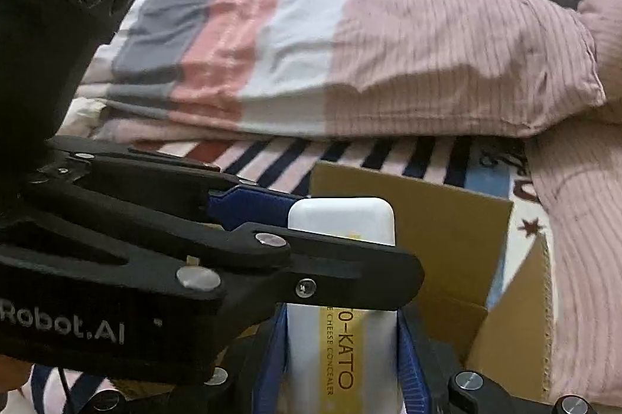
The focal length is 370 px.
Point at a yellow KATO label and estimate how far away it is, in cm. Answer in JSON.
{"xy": [341, 325], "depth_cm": 10.7}
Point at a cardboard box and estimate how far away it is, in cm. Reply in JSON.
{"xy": [456, 229], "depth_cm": 20.9}
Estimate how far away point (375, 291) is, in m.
0.10
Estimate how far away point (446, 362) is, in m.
0.09
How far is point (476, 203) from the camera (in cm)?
20.0
